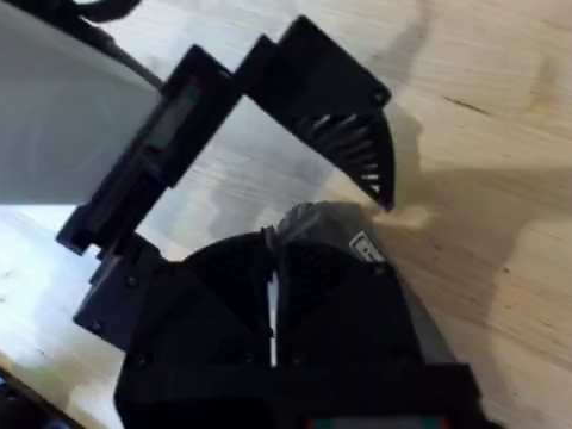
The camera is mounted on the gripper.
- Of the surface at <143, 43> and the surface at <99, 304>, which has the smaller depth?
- The surface at <99, 304>.
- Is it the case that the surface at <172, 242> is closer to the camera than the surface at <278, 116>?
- No.
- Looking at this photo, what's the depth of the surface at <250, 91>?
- 18.2 centimeters.
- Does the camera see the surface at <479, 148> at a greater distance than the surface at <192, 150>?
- Yes.
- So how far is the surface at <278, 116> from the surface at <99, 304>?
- 12.2 centimeters.
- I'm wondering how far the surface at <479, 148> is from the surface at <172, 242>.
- 24.8 centimeters.
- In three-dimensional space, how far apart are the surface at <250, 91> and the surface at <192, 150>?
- 3.5 centimeters.
